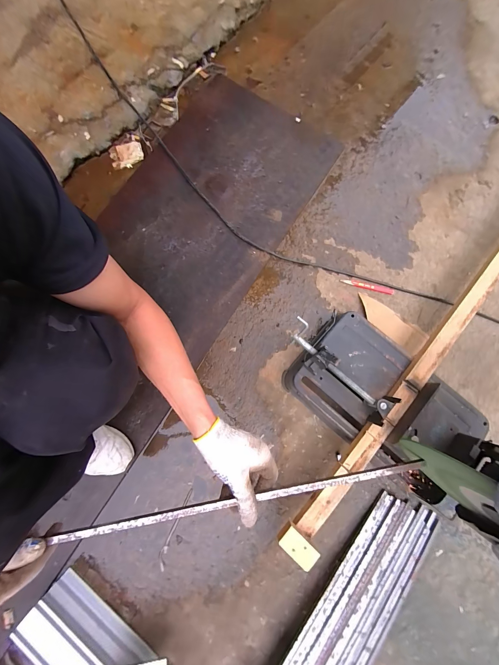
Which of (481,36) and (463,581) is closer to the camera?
(463,581)

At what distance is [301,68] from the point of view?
0.815m

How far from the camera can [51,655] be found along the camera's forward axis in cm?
49.6

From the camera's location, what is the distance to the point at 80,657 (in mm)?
500

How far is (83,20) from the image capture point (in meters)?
0.716

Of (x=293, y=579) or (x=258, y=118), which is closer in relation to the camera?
(x=293, y=579)

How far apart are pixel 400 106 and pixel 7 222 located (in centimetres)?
109.5

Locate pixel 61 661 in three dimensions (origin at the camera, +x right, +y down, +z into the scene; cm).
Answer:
(-37.2, 64.9, 49.5)

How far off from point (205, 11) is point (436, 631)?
1756mm

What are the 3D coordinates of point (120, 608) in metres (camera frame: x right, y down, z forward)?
(-0.294, 0.630, 0.574)

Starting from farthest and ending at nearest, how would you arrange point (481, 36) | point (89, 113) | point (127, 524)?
point (481, 36) → point (89, 113) → point (127, 524)

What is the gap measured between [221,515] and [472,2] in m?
1.796

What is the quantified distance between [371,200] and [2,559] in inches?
39.59

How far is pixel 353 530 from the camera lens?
61.8 cm

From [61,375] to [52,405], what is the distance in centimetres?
2.7

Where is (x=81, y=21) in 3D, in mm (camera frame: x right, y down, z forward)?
(-478, -886, 715)

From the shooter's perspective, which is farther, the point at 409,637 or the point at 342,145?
the point at 342,145

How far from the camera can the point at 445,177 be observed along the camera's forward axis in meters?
0.782

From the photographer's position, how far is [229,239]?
2.342 ft

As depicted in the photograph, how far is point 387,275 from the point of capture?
0.726 metres

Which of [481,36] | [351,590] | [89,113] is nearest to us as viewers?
[351,590]

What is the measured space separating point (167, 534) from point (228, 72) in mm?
1352

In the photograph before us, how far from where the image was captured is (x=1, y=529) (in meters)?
0.222
